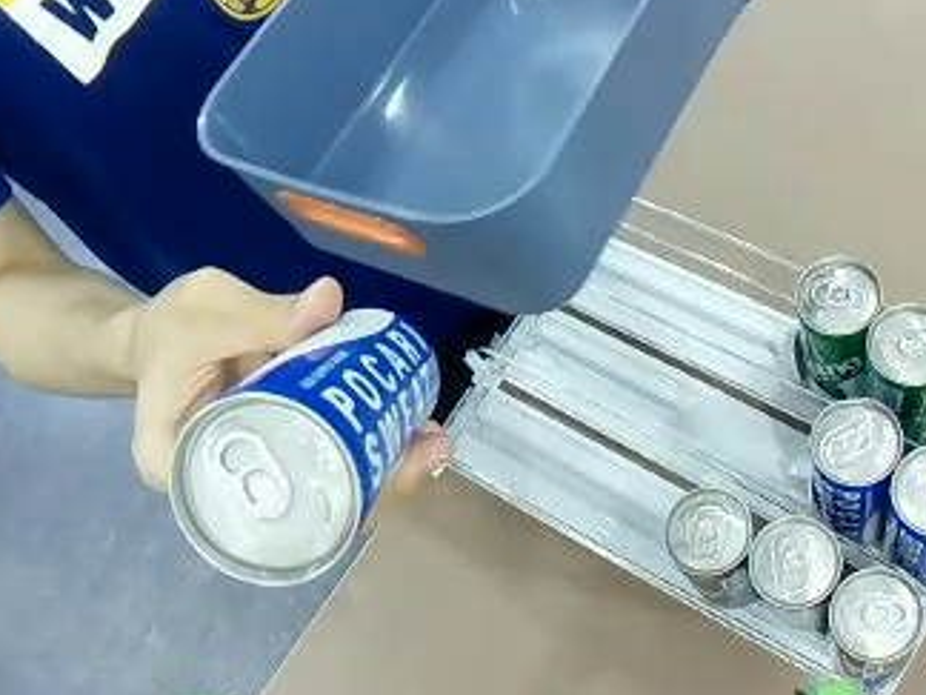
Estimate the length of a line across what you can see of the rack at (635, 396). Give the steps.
Real size ~ 25.7 cm
Edge pixels: (627, 568), (797, 267)
Apparent size = sqrt((797 - 627)**2 + (568 - 267)**2) = 346 px
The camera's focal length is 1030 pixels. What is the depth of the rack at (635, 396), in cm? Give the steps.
Depth = focal length * real size / apparent size = 1030 * 25.7 / 346 = 76.5 cm
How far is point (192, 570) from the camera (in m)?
1.841
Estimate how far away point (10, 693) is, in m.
1.843
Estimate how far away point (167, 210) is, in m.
0.686
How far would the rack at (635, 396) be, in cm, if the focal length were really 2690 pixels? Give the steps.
Depth = focal length * real size / apparent size = 2690 * 25.7 / 346 = 199.8 cm
